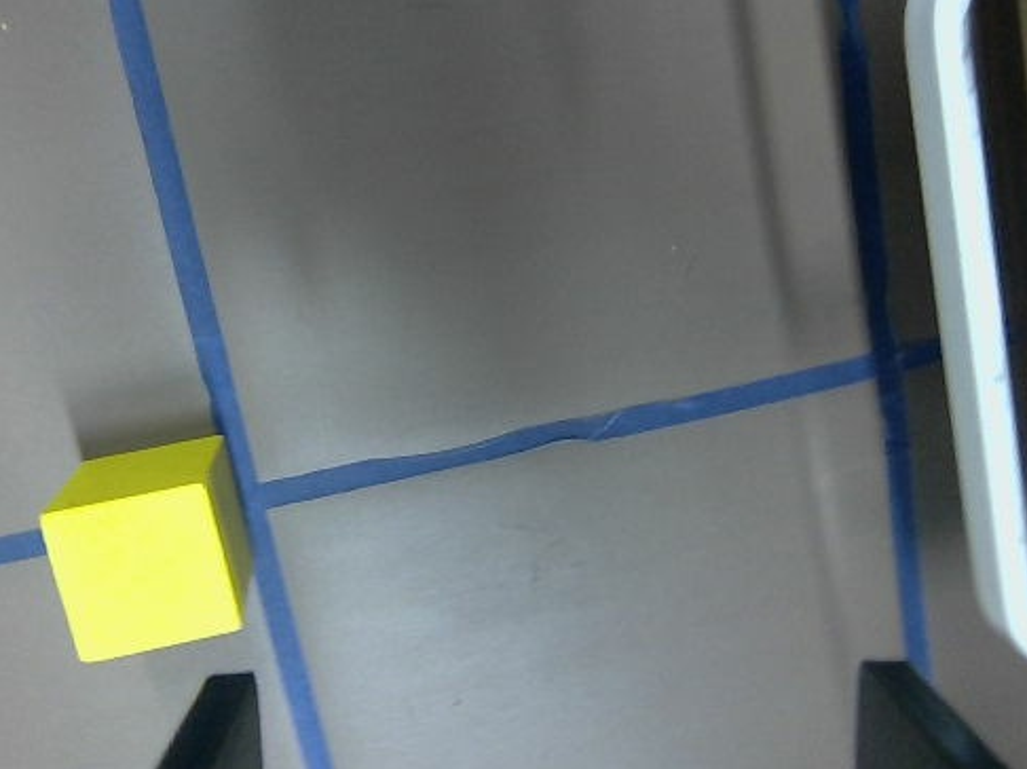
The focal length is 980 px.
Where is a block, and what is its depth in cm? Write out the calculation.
Position in the image: (146, 544)
Edge pixels: (126, 454), (168, 646)
Size in pixels = sqrt((168 - 126)^2 + (646 - 454)^2) = 197 px
Physical size: about 6.5 cm
Depth = focal length * physical size / size in pixels = 980 * 6.5 / 197 = 32.3 cm
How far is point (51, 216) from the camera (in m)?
0.32
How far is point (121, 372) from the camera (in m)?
0.34
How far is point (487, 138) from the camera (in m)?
0.34
